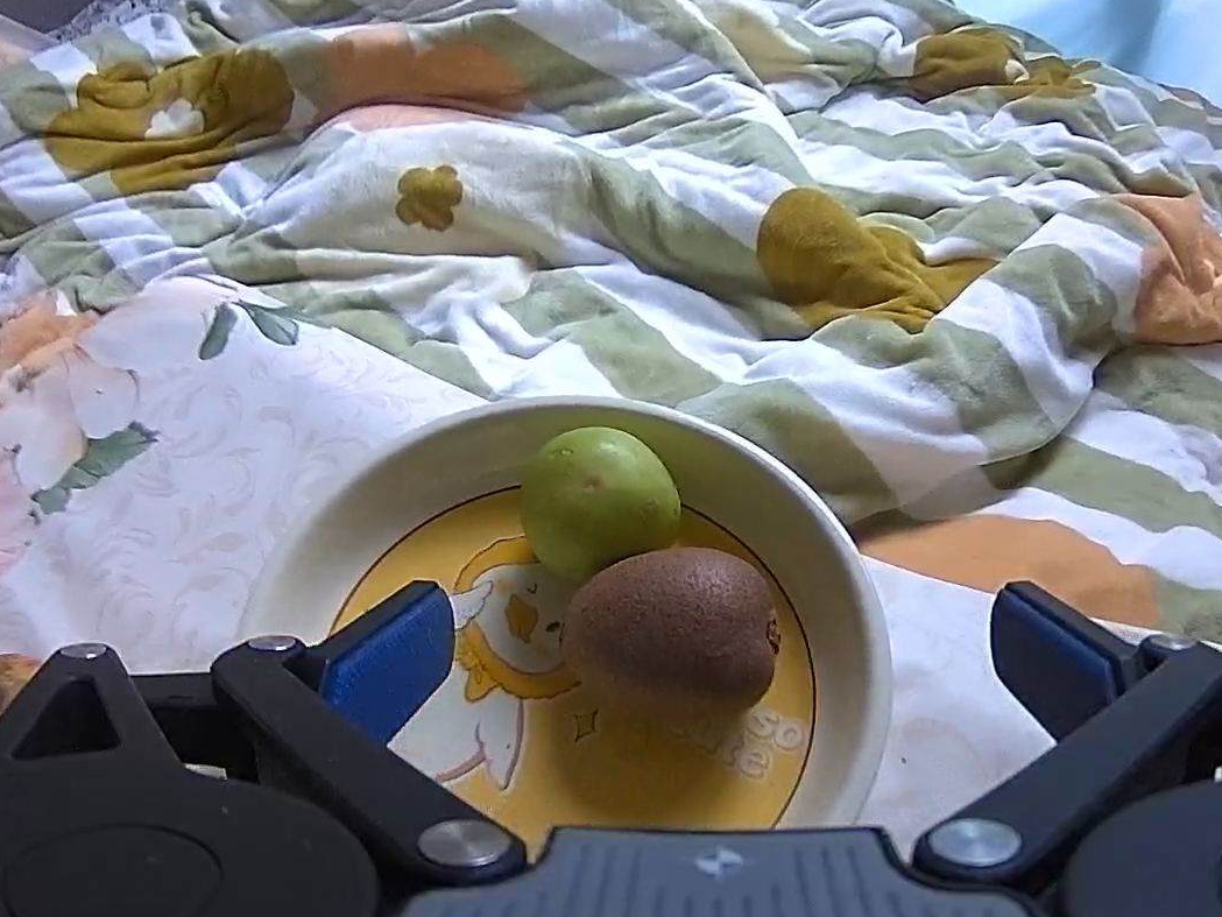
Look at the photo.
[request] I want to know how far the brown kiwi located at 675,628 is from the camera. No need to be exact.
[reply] roughly 23 centimeters
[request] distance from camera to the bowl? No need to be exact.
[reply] roughly 24 centimeters
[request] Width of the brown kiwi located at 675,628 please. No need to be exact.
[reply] roughly 6 centimeters
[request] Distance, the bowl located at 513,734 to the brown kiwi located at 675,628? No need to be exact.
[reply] roughly 7 centimeters
